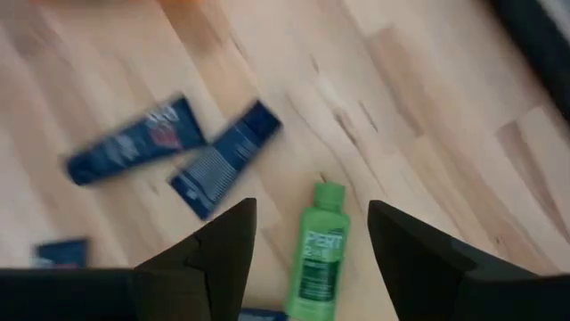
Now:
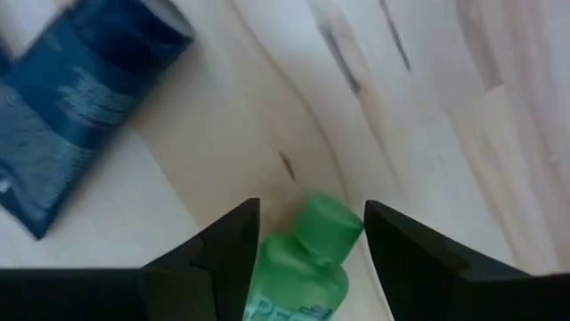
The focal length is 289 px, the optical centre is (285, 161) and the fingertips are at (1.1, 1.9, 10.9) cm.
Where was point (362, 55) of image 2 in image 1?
[355, 127]
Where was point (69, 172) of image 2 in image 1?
[225, 180]
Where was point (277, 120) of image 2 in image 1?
[318, 157]
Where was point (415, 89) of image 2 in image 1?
[382, 140]
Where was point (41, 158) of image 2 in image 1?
[217, 175]
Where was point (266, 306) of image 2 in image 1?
[312, 235]
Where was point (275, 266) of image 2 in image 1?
[311, 216]
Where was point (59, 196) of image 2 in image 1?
[219, 194]
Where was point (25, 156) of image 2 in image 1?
[209, 176]
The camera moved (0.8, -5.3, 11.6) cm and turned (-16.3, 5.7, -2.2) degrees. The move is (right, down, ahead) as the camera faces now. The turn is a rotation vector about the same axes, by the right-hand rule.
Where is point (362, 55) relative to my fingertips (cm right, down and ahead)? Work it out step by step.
In image 1: (355, 127)
Lens distortion: small
With the camera's turn undone = (355, 127) rotated by (16.3, -5.7, 2.2) degrees = (332, 42)
Disparity in x = 332 - 362 = -30 px
Pixels from centre = 332 - 285 = 47 px
Depth = (focal length · move right - pixels from centre · move ahead) / disparity = (289 · 0.8 - 47 · 11.6) / (-30) = (231.2 - 545.2) / (-30) = -314 / (-30) = 10.5 cm
Right of the camera = (x - centre x) · depth / focal length = (362 - 285) · 10.5 / 289 = 2.8 cm
Down from the camera = (y - centre y) · depth / focal length = (55 - 161) · 10.5 / 289 = -3.9 cm
From the fingertips = (right, down, depth) - fingertips = (2.8, -3.9, 10.5) - (1.1, 1.9, 10.9) = (1.7, -5.8, -0.4) cm
Between the fingers? no
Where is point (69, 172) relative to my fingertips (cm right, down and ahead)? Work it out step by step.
In image 1: (225, 180)
Lens distortion: small
With the camera's turn undone = (225, 180) rotated by (16.3, -5.7, 2.2) degrees = (193, 93)
Disparity in x = 193 - 69 = 124 px
Pixels from centre = 193 - 285 = -92 px
Depth = (focal length · move right - pixels from centre · move ahead) / disparity = (289 · 0.8 - (-92) · 11.6) / 124 = (231.2 - (-1067.2)) / 124 = 1298.4 / 124 = 10.5 cm
Right of the camera ≈ -8.0 cm
Down from the camera ≈ 0.4 cm
From the fingertips = (right, down, depth) - fingertips = (-8.0, 0.4, 10.5) - (1.1, 1.9, 10.9) = (-9.1, -1.5, -0.4) cm
Between the fingers? no
